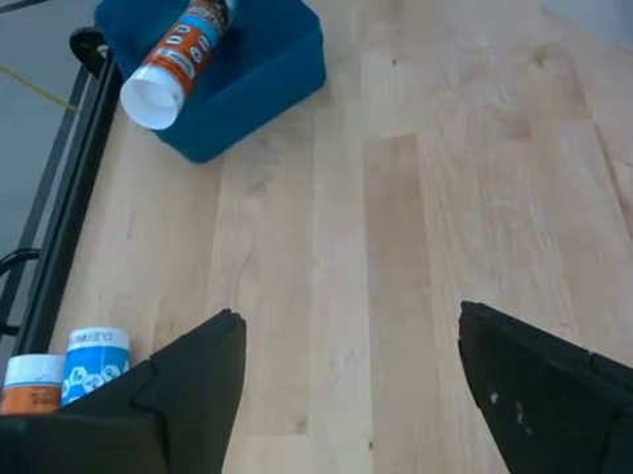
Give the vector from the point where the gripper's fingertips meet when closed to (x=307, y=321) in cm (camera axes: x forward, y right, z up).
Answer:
(22.7, -1.5, -4.7)

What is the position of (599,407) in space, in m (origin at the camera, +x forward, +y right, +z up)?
(0.060, 0.040, -0.024)

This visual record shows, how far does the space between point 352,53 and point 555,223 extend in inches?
10.38

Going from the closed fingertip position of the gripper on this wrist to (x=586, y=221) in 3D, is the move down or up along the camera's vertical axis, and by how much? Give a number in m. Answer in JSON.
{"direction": "up", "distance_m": 0.031}

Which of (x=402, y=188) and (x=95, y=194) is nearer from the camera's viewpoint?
(x=402, y=188)

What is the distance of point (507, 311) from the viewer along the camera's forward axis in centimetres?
30.2

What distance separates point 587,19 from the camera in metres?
0.381

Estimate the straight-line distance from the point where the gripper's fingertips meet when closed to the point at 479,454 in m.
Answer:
0.221

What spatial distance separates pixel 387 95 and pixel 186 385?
15.40 inches

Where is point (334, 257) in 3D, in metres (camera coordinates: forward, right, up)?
(0.355, 0.014, -0.017)

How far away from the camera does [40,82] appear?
2.065 meters

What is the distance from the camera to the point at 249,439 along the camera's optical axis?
1.017 ft

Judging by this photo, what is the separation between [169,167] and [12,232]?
5.309ft

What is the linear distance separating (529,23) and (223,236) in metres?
0.352

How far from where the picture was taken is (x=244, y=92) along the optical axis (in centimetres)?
38.9

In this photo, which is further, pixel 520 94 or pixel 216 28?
pixel 216 28

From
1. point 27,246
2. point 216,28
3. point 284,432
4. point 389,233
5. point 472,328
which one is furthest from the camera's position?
point 27,246

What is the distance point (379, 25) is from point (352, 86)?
85mm

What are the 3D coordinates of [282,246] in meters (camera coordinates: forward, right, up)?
(0.371, -0.030, -0.009)

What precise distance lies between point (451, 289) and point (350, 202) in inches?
4.45

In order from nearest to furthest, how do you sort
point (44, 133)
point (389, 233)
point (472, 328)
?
point (472, 328)
point (389, 233)
point (44, 133)

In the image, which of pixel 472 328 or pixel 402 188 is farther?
pixel 402 188

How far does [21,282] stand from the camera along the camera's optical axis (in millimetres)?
1440

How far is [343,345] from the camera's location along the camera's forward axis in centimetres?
32.1

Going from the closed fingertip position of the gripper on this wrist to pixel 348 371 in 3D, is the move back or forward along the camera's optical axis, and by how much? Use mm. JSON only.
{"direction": "forward", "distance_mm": 203}

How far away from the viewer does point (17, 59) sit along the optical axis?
220.3cm

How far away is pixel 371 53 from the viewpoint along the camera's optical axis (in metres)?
0.442
